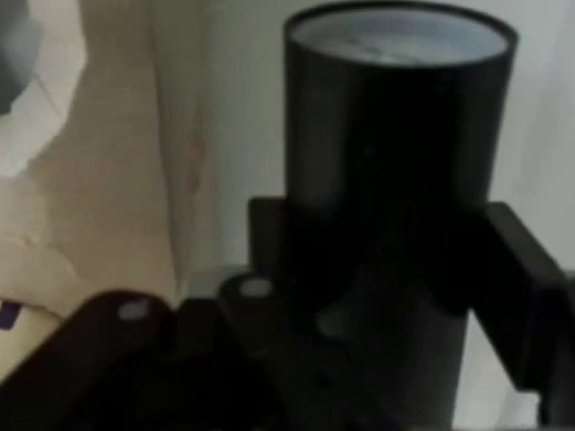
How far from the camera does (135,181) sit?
167mm

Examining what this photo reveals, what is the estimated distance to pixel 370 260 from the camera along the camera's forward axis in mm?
148

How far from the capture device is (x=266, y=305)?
0.12 meters

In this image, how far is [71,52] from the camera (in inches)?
5.91

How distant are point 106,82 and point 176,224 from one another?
4.1cm

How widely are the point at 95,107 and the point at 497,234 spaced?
0.08 meters

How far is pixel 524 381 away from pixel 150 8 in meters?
0.09

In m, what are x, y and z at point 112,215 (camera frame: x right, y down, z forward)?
(-0.038, 0.000, 0.172)

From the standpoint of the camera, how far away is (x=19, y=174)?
0.16 meters

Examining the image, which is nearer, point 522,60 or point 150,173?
point 150,173

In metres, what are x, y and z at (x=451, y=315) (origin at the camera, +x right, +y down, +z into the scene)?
(0.032, 0.019, 0.162)

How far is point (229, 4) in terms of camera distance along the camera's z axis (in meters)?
0.22

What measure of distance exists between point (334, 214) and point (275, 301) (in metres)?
0.03

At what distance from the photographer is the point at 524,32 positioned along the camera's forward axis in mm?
239

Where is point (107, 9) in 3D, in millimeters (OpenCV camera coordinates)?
(-33, -38, 143)

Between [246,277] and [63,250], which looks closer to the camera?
[246,277]

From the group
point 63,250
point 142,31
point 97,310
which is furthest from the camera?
point 63,250

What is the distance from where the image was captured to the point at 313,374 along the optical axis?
3.94 inches

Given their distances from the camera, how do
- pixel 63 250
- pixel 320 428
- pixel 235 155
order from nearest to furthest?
pixel 320 428 < pixel 63 250 < pixel 235 155

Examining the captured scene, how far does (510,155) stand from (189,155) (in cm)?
12.2

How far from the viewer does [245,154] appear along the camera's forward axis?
0.835 feet
